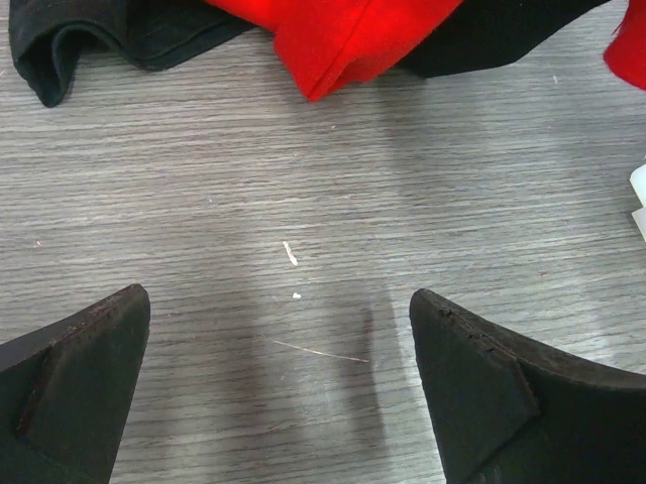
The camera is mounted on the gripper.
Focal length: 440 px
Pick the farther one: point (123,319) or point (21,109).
Point (21,109)
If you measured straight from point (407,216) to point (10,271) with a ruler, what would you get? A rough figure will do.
Approximately 16 cm
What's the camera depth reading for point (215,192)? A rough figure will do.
Approximately 18 cm
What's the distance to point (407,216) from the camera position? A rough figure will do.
Approximately 19 cm
